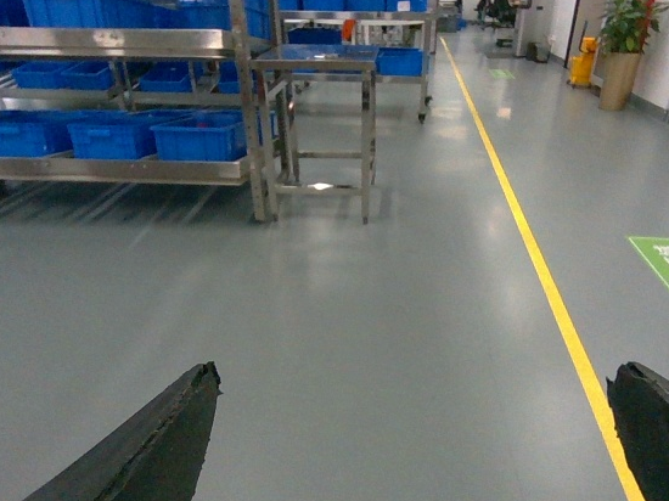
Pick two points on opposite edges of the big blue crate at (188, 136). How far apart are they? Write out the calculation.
Real size ≈ 40.3 cm
Endpoints: (155, 136), (245, 136)
Size in the image = 245 − 155 = 90 px
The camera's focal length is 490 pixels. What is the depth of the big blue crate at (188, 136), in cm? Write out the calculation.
Depth = focal length × real size ÷ size in the image = 490 × 40.3 ÷ 90 = 219.4 cm
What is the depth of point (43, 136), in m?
2.299
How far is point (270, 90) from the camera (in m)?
2.291
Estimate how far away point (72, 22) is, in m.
2.029
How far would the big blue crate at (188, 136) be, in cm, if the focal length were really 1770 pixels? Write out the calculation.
Depth = focal length × real size ÷ size in the image = 1770 × 40.3 ÷ 90 = 792.6 cm
